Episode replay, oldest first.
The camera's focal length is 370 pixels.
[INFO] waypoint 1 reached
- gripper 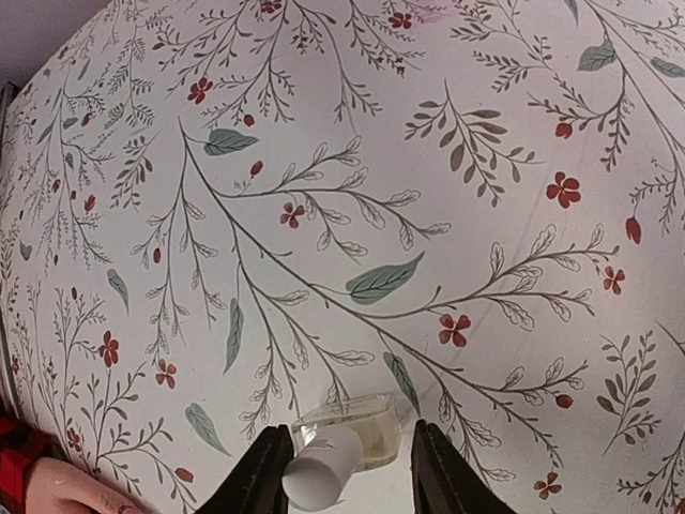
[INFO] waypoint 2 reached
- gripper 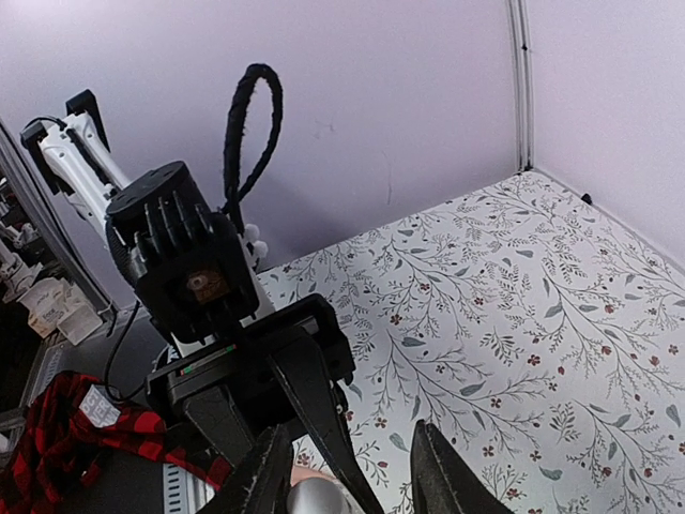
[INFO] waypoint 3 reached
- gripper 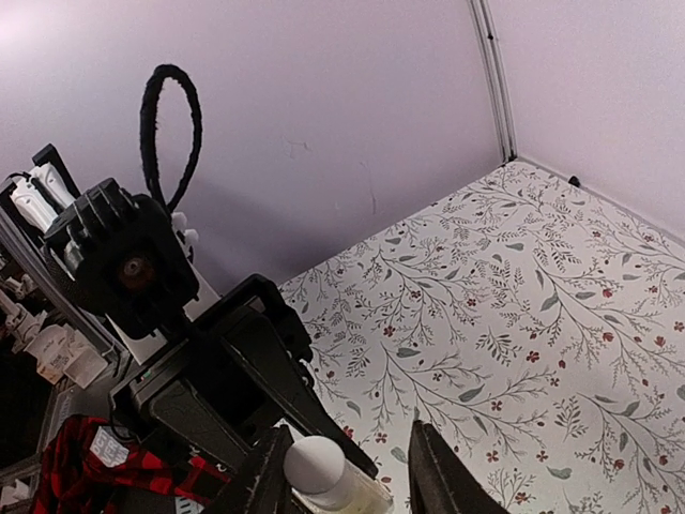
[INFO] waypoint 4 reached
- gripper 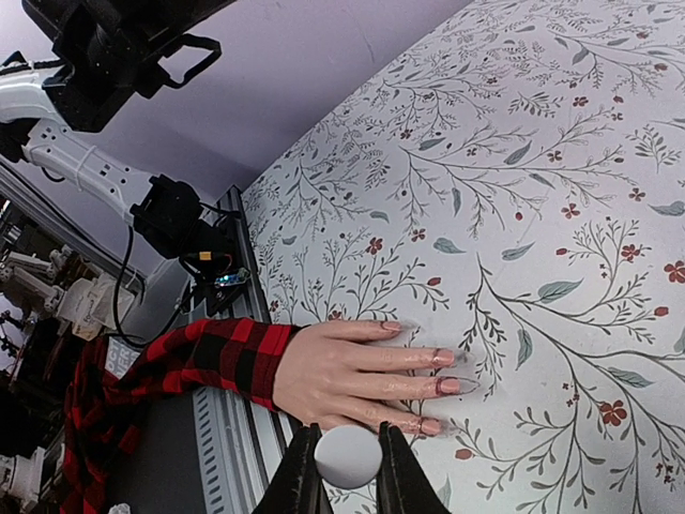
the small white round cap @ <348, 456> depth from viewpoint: 2.9 inches
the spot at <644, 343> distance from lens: 6.1 inches
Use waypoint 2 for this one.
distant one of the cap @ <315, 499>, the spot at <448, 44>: The spot at <448, 44>
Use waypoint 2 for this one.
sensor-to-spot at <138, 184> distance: 8.0 inches
